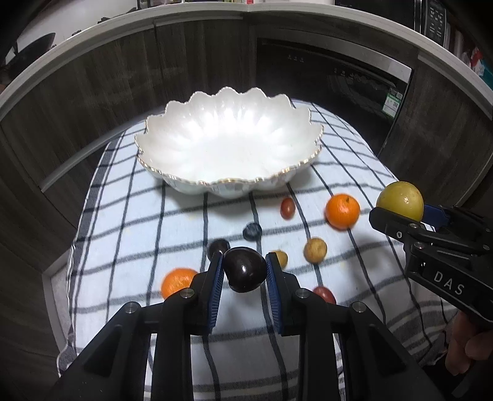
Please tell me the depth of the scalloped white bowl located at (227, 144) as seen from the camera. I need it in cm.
~31.5cm

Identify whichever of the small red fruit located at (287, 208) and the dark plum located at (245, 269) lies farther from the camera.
The small red fruit

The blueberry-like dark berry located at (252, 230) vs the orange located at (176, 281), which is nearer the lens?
The orange

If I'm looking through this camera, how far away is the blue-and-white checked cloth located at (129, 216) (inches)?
~9.1in

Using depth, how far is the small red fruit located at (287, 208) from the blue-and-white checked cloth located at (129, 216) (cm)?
~21.4cm

